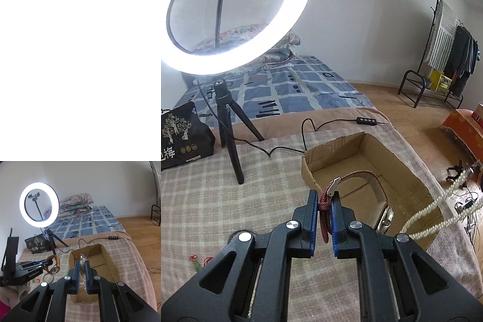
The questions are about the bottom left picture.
> Which of the remote at column 114, row 237 or point column 131, row 200 is the shorter distance from the camera?
a. the remote at column 114, row 237 b. point column 131, row 200
a
> point column 90, row 235 further from lens than the watch at column 55, row 269
a. No b. Yes
b
> The box at column 107, row 255 nearer to the lens than the black snack bag at column 38, row 245?
a. Yes b. No
a
> Find the distance between point column 44, row 271 and the camera.
a. 15.6 inches b. 8.0 inches
a
> From where this photo was taken, how far away is point column 122, row 224?
a. 25.1 inches b. 182.0 inches c. 94.0 inches d. 48.5 inches
d
> Which of point column 51, row 211 and point column 99, row 237 is at the greater distance from the camera?
a. point column 99, row 237 b. point column 51, row 211
a
